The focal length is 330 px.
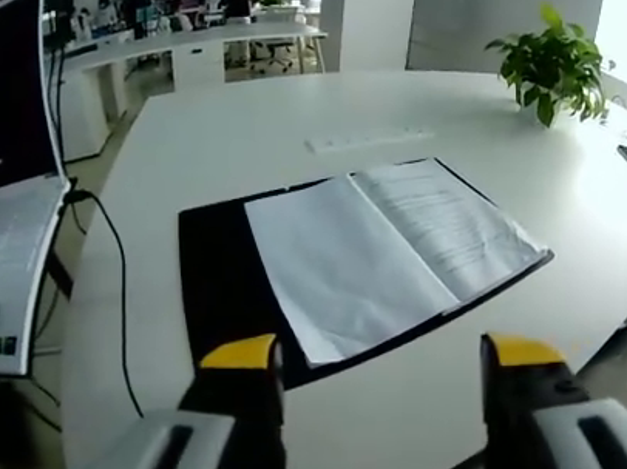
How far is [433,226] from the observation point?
44.1 cm

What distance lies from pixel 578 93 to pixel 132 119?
349.5 cm

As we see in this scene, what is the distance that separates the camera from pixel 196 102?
0.902 metres

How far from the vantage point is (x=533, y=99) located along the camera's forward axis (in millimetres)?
717

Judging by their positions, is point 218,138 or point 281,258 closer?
point 281,258

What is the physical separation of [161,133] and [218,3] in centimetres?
432.3

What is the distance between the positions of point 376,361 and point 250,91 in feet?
2.961

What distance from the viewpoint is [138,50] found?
1988mm

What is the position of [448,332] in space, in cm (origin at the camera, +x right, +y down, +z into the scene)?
(14.3, 11.2, 32.6)

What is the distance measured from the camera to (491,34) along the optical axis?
228.2 centimetres

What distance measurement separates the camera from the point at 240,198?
524mm

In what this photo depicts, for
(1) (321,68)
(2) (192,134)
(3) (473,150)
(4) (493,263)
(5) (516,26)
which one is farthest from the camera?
(1) (321,68)

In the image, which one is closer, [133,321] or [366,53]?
[133,321]

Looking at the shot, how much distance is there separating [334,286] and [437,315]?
123 millimetres

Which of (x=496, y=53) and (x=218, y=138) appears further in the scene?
(x=496, y=53)

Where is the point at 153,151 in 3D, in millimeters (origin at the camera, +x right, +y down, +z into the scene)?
(-373, -170, 665)

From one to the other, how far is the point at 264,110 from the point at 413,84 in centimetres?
57.1

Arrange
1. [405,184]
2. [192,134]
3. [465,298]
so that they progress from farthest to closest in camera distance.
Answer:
[192,134] → [405,184] → [465,298]

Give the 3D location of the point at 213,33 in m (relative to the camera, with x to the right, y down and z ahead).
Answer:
(-0.939, -1.641, 2.306)

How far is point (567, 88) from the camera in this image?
590mm

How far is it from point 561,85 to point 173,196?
3.061 ft

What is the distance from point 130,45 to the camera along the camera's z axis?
233.6 cm

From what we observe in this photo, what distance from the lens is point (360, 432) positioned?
0.836ft
